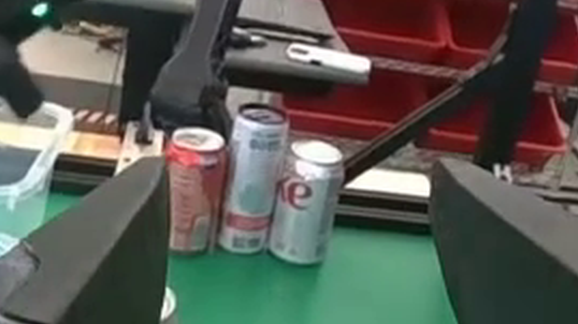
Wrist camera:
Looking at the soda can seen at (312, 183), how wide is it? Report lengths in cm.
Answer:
6.2
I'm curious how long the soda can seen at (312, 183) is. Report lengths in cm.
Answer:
13.1
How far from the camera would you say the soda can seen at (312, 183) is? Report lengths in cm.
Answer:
70.4
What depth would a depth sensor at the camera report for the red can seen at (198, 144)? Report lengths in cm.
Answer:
70.4
